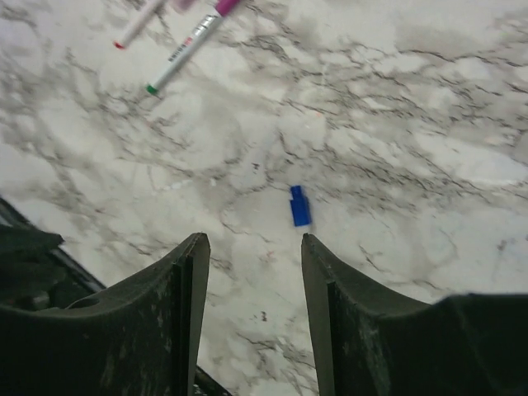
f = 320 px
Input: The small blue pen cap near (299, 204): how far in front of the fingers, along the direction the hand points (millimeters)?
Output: 86 millimeters
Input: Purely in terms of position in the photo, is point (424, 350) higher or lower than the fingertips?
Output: lower
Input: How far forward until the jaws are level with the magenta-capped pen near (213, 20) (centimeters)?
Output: 22.0 centimeters
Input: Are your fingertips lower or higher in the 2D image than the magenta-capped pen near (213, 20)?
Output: lower
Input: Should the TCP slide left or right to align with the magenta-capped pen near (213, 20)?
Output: left
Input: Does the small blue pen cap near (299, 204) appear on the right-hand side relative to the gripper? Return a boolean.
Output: true
